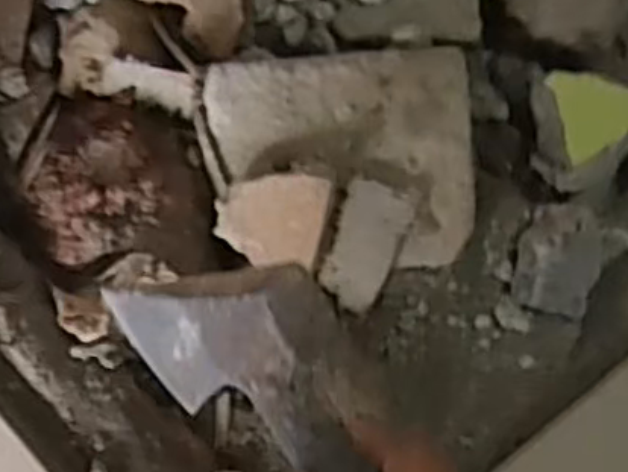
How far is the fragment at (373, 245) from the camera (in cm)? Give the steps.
Edge pixels: (386, 184), (345, 309)
Real size: about 5.9 cm
Size in the image = sqrt((386 - 345)^2 + (309 - 184)^2) = 132 px
Focal length: about 980 px
Depth = focal length * real size / size in the image = 980 * 5.9 / 132 = 43.8 cm
